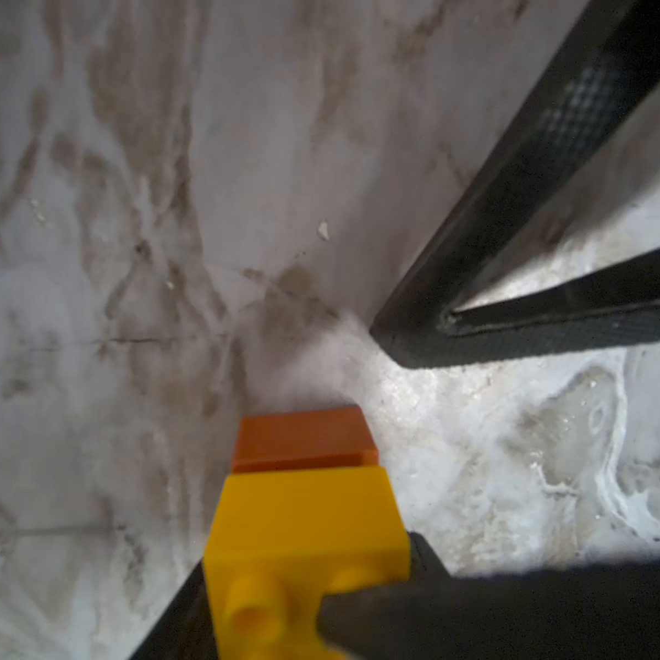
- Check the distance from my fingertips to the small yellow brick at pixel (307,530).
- 1.6 inches.
